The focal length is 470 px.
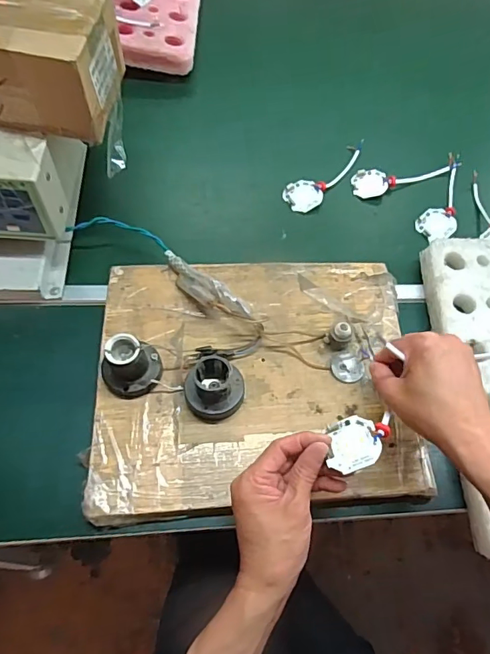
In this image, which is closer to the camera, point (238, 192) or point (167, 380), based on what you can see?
point (167, 380)

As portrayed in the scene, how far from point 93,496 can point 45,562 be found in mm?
775

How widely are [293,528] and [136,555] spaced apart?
90.9cm

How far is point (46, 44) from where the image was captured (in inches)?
17.33

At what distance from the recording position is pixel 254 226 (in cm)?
62.7

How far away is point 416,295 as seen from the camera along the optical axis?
22.91 inches

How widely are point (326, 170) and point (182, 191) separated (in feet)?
0.757

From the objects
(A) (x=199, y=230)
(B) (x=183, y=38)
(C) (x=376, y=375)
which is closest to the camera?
(C) (x=376, y=375)

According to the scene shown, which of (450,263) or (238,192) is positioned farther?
(238,192)

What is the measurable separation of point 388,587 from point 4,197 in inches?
43.15

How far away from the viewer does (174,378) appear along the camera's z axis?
1.616ft

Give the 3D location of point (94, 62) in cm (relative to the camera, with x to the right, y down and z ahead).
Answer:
(-13.8, -24.6, 48.3)

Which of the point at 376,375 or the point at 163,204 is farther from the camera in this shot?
the point at 163,204

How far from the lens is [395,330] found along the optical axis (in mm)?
520

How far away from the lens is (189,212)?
0.634 meters

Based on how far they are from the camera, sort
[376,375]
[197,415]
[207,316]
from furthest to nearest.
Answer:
[207,316]
[197,415]
[376,375]

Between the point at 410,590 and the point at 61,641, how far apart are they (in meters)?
0.800

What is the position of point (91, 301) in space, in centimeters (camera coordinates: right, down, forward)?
(-17.0, -2.7, 55.6)

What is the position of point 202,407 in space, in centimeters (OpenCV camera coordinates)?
(-4.0, 8.0, 46.1)

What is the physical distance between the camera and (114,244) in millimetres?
604

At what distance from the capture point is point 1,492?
448 millimetres

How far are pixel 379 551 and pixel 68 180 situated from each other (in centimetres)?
102.3

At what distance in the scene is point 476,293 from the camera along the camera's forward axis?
0.531m
